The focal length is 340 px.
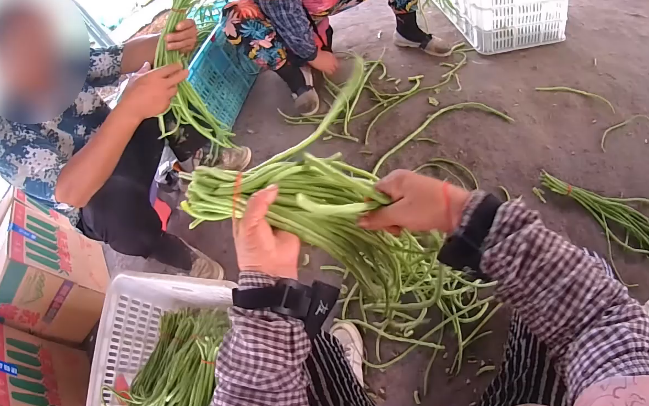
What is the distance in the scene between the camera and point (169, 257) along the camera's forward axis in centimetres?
79.6

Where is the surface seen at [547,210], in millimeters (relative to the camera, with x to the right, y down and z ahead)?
(552, 8, 704)

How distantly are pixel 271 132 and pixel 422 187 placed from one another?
2.929 feet

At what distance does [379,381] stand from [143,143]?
848 mm

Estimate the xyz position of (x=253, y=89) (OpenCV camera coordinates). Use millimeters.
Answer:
(-280, -458, 1291)

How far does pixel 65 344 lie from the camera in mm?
949

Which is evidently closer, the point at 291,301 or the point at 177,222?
the point at 291,301

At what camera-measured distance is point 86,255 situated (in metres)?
1.086

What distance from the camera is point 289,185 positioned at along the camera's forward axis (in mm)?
393

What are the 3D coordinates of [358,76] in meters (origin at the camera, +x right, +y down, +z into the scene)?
(0.119, -0.442, 1.124)

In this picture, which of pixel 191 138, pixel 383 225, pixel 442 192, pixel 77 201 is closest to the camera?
pixel 442 192

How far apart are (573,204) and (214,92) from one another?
1184 mm

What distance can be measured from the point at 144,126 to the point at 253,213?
66.9 centimetres

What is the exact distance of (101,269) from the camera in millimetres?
1097

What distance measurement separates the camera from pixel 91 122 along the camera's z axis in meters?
0.736

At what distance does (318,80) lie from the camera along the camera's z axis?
3.750 ft

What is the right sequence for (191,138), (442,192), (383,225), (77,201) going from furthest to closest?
(191,138)
(77,201)
(383,225)
(442,192)

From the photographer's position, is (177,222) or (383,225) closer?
(383,225)

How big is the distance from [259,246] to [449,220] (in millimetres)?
192

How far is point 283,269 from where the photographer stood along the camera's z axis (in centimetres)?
34.3

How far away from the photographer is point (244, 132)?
1.205m

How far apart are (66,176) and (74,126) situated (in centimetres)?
23.4
